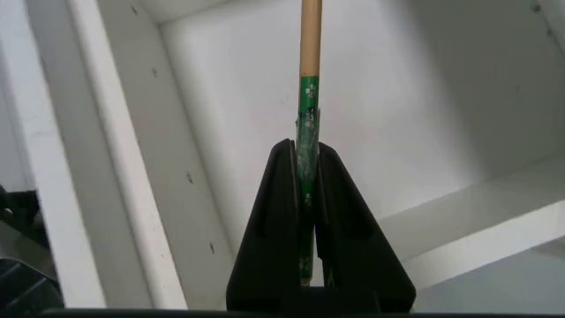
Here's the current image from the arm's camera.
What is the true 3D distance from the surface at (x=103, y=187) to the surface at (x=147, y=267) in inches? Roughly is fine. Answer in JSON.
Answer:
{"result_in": 2}
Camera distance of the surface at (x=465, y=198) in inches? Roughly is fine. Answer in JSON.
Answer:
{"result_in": 11}
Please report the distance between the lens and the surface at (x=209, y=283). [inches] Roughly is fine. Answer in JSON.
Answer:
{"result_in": 8}
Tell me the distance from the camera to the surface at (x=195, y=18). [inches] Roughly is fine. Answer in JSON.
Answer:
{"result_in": 13}
